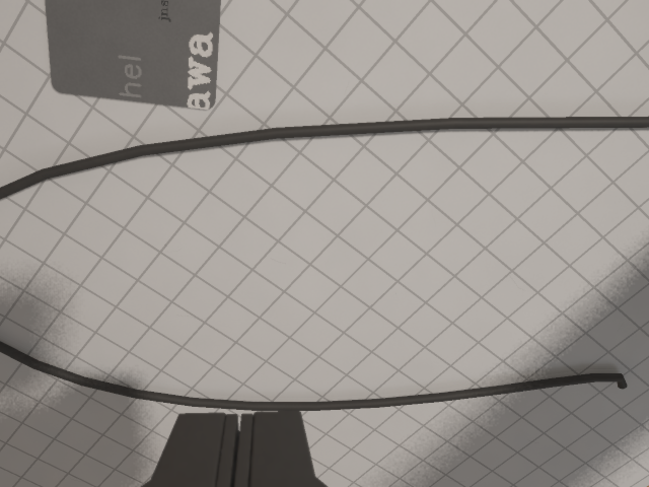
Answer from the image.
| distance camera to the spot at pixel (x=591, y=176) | 20.7 cm |
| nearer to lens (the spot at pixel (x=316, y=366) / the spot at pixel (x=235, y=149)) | The spot at pixel (x=235, y=149) |
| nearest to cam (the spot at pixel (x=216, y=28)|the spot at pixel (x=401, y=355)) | The spot at pixel (x=216, y=28) |
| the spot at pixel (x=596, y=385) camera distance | 25.5 cm |
